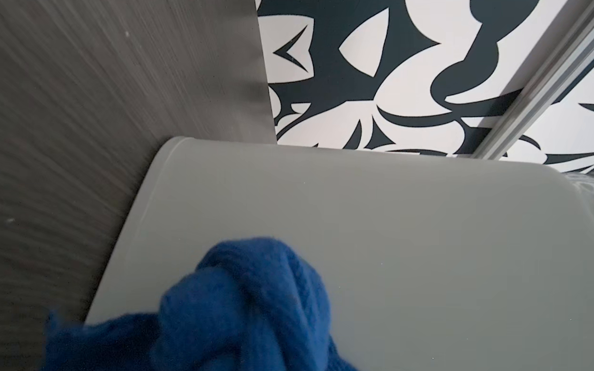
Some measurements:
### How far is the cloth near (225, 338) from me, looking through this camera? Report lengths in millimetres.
70

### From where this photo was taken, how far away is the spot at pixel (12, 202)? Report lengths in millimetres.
78

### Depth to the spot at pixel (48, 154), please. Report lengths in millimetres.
89

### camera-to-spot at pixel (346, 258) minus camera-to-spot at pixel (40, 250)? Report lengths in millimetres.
44

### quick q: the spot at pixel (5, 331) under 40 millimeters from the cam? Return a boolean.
False

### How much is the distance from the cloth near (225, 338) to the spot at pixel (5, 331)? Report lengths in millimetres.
65

